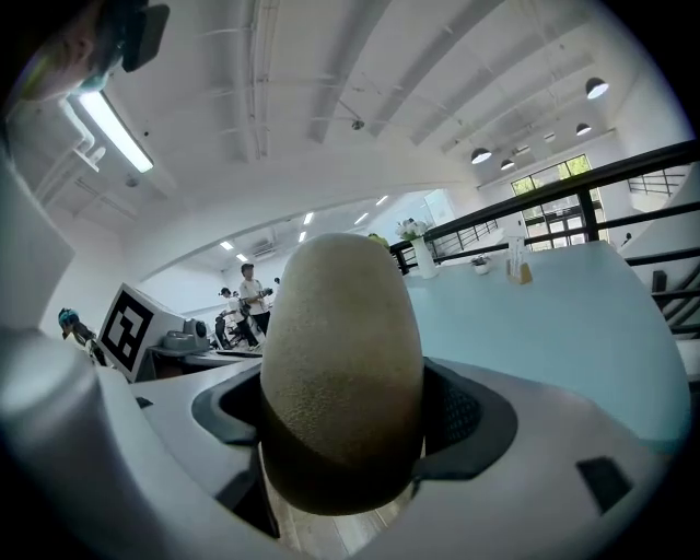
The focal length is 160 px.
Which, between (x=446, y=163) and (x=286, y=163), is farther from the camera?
(x=446, y=163)

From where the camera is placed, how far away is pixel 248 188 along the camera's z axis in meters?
2.248

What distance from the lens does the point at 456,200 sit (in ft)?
14.093

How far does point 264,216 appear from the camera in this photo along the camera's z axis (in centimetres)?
234.4

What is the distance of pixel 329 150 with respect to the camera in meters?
2.826

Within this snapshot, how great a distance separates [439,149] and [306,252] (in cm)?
586.0

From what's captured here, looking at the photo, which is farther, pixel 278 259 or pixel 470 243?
pixel 278 259

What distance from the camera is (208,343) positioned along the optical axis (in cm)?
14.6

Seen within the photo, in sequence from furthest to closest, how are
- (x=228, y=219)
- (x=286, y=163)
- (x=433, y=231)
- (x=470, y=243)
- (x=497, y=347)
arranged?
(x=470, y=243)
(x=286, y=163)
(x=228, y=219)
(x=433, y=231)
(x=497, y=347)

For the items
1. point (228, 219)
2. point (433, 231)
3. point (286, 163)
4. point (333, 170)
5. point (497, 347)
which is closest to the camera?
point (497, 347)

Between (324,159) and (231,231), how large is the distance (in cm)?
214.5

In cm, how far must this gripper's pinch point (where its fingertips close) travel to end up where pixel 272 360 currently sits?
4.8

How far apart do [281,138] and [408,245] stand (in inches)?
109.33

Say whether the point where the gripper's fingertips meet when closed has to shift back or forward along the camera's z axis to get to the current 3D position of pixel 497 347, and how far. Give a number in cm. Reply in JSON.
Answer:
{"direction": "forward", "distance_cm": 12.8}

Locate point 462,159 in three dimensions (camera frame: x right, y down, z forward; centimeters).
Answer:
(362.6, -377.1, 404.9)

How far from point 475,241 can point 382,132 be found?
3.853 metres

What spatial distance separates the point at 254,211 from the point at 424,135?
4.291 meters

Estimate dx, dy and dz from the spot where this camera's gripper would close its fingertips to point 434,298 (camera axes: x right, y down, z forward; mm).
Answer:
(334, 31, 483)

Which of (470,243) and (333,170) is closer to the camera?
(333,170)

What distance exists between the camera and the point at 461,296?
49.8cm

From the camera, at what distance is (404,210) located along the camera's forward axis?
513.9 centimetres

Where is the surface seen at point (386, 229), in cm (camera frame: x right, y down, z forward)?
(122.1, -154.6, 524.6)

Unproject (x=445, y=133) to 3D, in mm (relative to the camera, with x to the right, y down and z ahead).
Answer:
(2429, -3592, 3046)

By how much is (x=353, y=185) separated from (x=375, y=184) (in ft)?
1.781

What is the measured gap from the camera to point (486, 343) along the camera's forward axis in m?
0.258

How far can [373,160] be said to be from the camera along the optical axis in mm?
3225

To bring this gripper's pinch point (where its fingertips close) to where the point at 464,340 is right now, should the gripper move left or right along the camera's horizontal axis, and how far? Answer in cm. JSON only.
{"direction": "right", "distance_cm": 25.6}
